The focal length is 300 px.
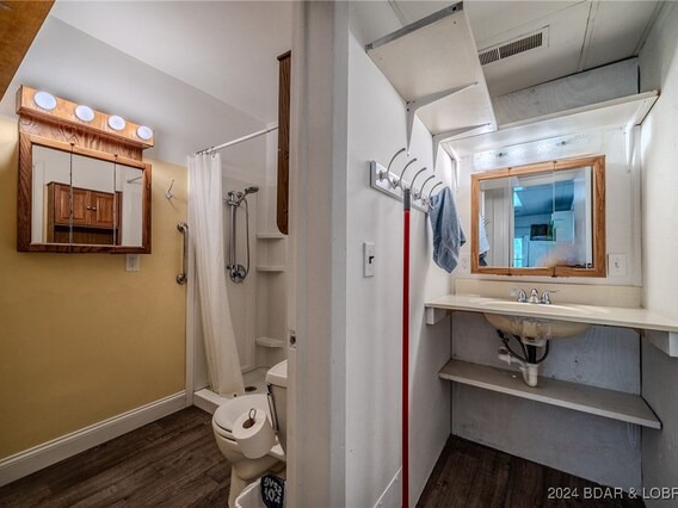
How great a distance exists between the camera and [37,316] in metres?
1.70

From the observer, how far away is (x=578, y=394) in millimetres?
1635

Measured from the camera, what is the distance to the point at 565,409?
1.79 metres

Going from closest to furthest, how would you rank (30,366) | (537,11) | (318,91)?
(318,91) → (537,11) → (30,366)

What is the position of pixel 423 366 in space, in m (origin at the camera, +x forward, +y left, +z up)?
(1.62, -0.45, -0.60)

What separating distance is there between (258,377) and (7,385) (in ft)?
5.36

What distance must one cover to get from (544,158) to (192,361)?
114 inches

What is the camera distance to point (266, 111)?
9.35ft

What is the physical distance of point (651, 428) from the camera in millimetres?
1506

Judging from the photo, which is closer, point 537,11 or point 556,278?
point 537,11

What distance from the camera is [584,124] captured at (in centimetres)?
169

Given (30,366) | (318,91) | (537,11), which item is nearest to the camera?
(318,91)

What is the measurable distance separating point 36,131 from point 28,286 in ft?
2.83

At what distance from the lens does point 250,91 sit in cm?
249

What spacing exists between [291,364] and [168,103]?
7.44 feet

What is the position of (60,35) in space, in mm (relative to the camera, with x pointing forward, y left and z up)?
(1754, 1630, 1279)

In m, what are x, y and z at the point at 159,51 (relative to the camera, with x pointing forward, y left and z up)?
(2.03, 1.22, 1.36)

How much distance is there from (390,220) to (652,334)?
1.22 m

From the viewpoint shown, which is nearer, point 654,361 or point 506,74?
point 654,361

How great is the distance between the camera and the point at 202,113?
2503mm

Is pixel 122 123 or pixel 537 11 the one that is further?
pixel 122 123

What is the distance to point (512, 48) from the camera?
1.62 meters

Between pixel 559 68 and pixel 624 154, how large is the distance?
615 millimetres
